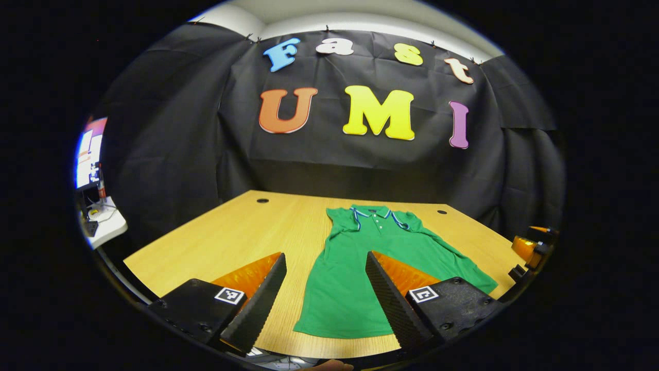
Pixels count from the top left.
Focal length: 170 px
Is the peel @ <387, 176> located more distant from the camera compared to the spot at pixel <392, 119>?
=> not in this picture
Locate a desk and estimate the distance from the camera (cm).
=> <231, 232>, 38.1 cm
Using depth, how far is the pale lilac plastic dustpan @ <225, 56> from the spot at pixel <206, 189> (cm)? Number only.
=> no pale lilac plastic dustpan in view
Locate the shirt and estimate the distance from the camera (cm).
=> <347, 275>, 27.3 cm
